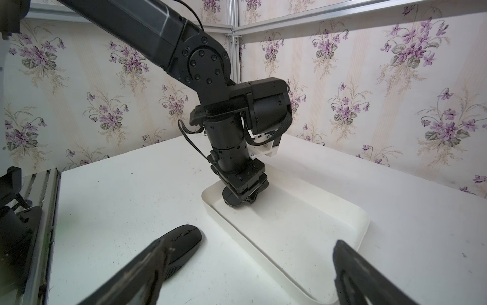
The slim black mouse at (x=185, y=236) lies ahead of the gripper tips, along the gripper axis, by 13.5 cm.
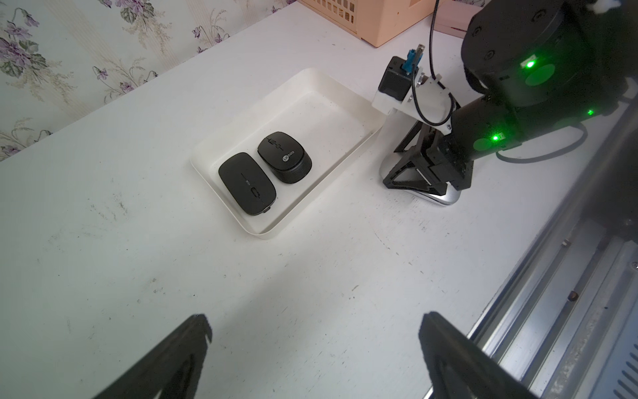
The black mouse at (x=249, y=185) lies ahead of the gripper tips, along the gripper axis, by 24.2 cm.
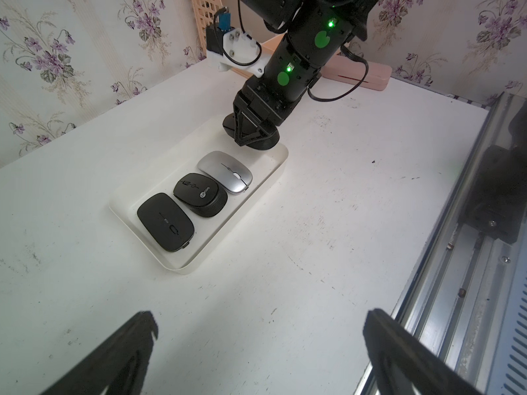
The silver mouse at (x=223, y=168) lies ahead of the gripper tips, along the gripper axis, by 34.3 cm.
